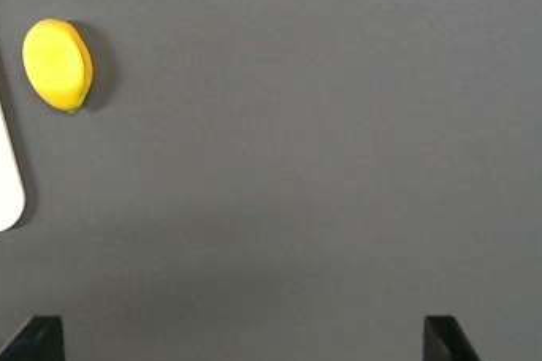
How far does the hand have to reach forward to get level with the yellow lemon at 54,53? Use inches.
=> 15.8 in
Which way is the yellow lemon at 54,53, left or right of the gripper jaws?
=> Left
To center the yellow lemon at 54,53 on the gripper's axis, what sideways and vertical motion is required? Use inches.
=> Left 7.5 in / up 2.4 in
